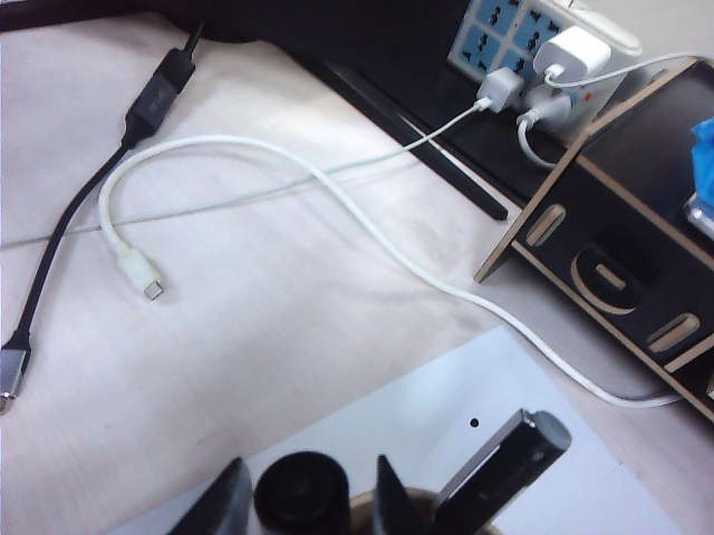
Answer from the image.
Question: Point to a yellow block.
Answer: There isn't a yellow block in this view.

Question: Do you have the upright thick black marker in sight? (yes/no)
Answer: yes

